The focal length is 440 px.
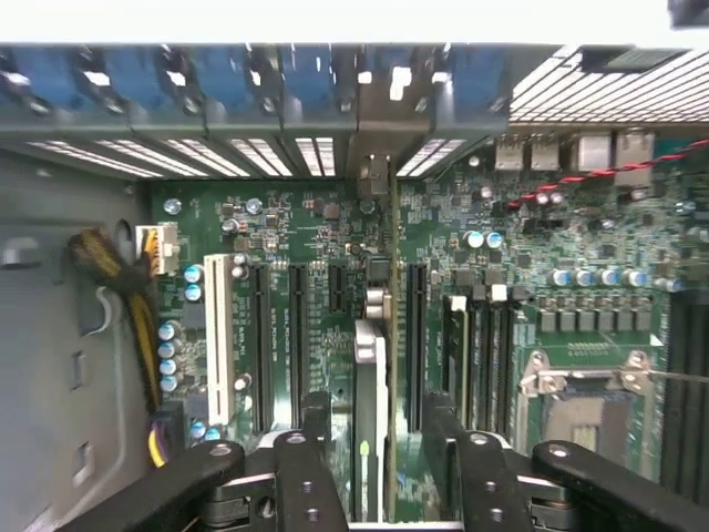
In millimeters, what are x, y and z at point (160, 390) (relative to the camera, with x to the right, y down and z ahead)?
(-102, 63, 228)

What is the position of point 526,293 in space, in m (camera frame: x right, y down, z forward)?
(0.090, 0.011, 0.227)

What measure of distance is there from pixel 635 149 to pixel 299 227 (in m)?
0.164

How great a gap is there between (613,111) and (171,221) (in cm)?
20.7

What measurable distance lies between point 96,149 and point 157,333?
112 mm

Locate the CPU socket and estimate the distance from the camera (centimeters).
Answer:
[587,387], 23.6 centimeters

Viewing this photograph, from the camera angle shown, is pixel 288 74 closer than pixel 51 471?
Yes

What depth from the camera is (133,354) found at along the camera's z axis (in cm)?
21.6

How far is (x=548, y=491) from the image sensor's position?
0.089 meters

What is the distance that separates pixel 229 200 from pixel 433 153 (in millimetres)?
115

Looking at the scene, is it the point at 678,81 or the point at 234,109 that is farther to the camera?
the point at 678,81

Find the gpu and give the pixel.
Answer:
[372,366]

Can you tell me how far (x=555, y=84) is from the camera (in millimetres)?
141

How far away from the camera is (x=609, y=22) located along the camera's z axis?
0.251 feet

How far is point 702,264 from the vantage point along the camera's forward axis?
234 millimetres

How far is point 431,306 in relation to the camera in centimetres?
23.1

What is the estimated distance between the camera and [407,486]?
0.239 meters

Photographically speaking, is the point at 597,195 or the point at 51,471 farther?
the point at 597,195

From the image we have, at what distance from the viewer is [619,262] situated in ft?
0.762
